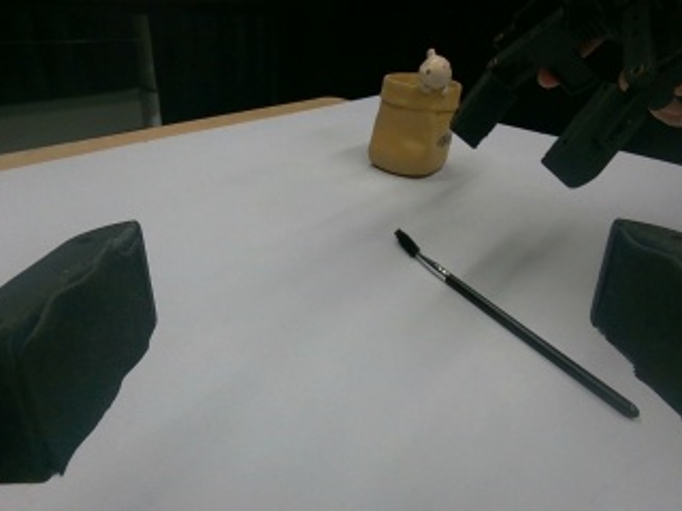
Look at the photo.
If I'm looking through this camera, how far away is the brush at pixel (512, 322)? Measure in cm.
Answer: Around 24 centimeters.
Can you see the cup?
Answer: Yes.
